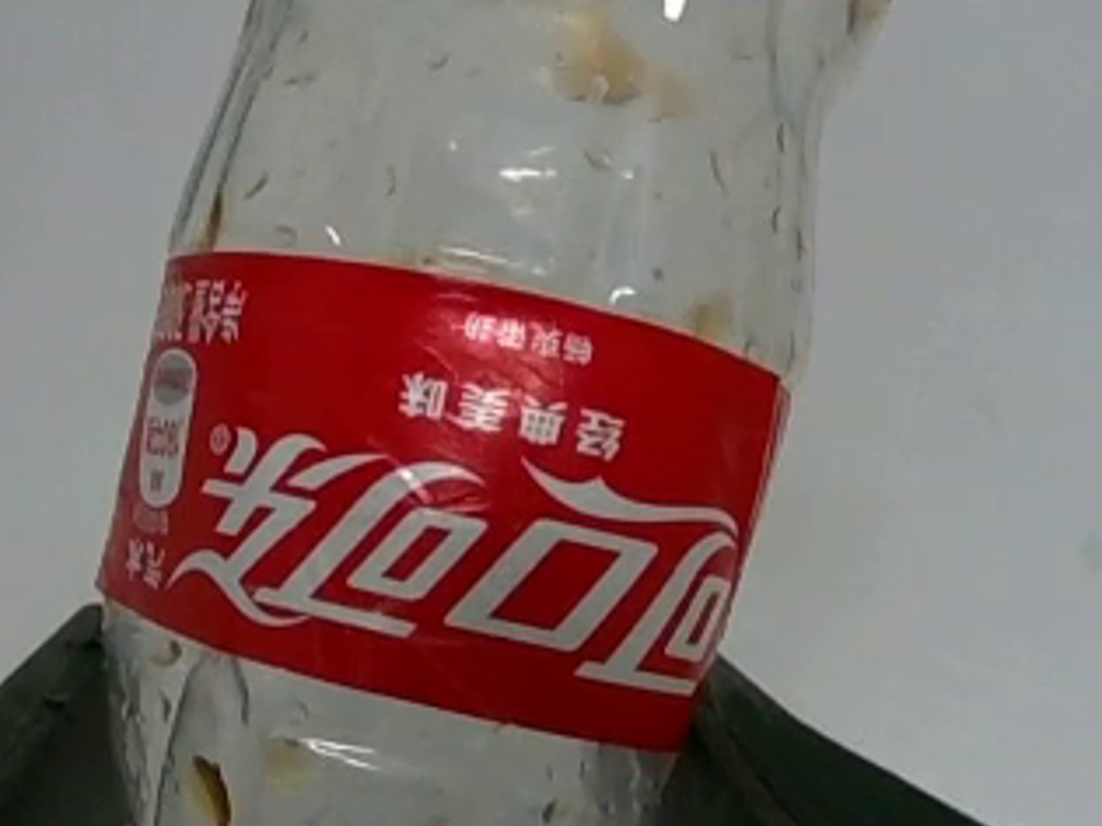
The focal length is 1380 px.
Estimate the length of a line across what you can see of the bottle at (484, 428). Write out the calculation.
Actual size ≈ 5.1 cm
Endpoints: (149, 357), (761, 487)
Size in the image = √((761 − 149)² + (487 − 357)²) = 626 px
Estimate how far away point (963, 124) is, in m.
0.394
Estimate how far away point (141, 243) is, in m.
0.450
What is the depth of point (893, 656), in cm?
34.3
